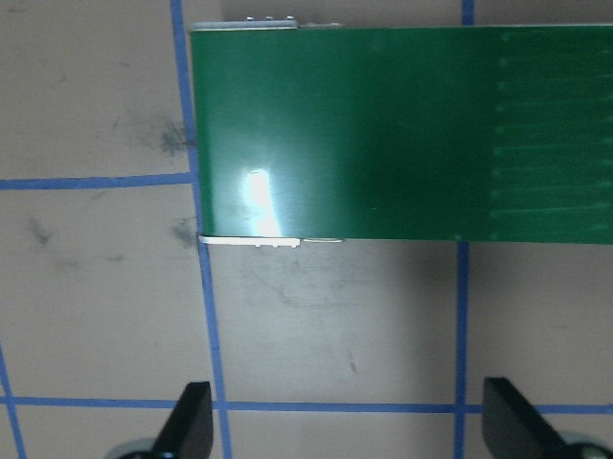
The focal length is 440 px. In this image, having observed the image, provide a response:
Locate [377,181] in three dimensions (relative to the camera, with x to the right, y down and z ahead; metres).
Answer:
(0.049, -0.035, 0.324)

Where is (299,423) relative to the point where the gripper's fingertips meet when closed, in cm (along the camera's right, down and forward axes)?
(-2.4, 14.1, 29.4)

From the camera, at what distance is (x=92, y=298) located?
44.6cm

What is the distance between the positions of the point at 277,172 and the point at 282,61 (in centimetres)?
7.8

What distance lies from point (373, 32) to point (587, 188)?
0.614ft

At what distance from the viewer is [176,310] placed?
44.0cm

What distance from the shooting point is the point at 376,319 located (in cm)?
42.1

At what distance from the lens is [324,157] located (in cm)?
32.5

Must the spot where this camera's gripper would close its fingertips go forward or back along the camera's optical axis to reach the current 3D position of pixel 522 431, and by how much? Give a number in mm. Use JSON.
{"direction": "back", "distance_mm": 43}

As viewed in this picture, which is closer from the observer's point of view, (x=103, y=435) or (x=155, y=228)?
(x=155, y=228)

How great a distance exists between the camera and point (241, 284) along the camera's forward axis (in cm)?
42.7

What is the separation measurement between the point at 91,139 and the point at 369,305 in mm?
302

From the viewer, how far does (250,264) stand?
1.382 ft

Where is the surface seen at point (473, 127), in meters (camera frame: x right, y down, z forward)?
(0.115, -0.071, 0.312)

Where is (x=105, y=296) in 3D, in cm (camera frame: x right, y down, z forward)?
(-20.5, 6.8, 44.4)

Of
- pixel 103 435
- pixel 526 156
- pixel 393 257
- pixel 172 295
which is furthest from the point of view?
pixel 103 435

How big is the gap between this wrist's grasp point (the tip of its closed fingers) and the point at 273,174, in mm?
201

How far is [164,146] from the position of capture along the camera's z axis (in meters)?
0.405

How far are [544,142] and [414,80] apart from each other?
10.1 cm

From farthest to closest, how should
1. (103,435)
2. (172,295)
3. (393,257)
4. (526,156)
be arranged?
(103,435) > (172,295) > (393,257) > (526,156)

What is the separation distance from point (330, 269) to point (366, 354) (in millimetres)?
93

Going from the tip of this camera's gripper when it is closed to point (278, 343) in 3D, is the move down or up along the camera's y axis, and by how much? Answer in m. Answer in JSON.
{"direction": "down", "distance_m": 0.055}

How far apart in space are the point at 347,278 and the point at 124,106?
257 mm

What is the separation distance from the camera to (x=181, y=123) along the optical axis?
0.399 meters

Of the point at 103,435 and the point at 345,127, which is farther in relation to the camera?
the point at 103,435

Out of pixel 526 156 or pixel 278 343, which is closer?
pixel 526 156

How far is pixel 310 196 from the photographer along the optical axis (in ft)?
1.085
